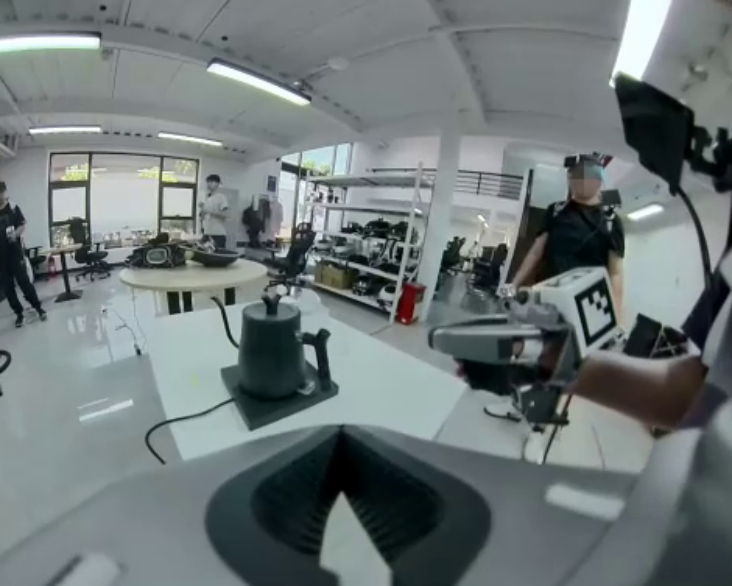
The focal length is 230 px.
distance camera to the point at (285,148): 4.46 metres
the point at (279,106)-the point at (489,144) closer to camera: the point at (279,106)
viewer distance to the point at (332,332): 0.74 metres
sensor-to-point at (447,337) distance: 0.24 metres
